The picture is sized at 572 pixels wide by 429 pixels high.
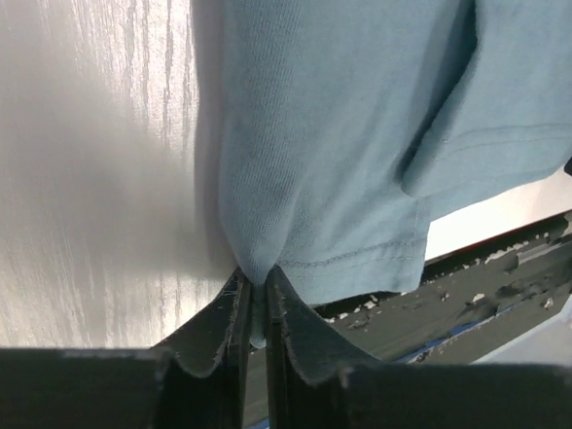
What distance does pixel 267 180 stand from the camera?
125 mm

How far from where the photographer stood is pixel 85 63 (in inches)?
3.55

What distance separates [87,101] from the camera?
0.309 feet

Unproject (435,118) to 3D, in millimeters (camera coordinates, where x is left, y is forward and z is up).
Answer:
(-55, 159, 35)

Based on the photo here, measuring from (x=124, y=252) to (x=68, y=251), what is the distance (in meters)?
0.015

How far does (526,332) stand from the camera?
1.225 feet

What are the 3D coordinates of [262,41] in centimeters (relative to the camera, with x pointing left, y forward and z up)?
(0.6, 10.6, 4.3)

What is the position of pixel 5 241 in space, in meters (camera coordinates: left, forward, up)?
(0.070, 0.100, -0.007)

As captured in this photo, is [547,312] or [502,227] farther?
[547,312]

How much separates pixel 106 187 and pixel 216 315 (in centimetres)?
4.5

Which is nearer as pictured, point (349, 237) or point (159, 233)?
point (159, 233)

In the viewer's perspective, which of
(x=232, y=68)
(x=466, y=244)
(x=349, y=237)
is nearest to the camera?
(x=232, y=68)

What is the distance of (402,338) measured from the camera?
252 mm

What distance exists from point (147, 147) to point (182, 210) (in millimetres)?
24

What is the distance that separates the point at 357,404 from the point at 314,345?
4.8 centimetres

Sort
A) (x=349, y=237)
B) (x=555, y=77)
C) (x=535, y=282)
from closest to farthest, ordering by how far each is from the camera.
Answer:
1. (x=349, y=237)
2. (x=555, y=77)
3. (x=535, y=282)

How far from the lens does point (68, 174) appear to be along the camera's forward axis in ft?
0.329

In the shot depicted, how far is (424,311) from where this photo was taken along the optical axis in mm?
249

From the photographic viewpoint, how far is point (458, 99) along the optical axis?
0.501ft

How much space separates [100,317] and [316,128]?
0.089 meters

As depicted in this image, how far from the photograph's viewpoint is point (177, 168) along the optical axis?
4.57 inches
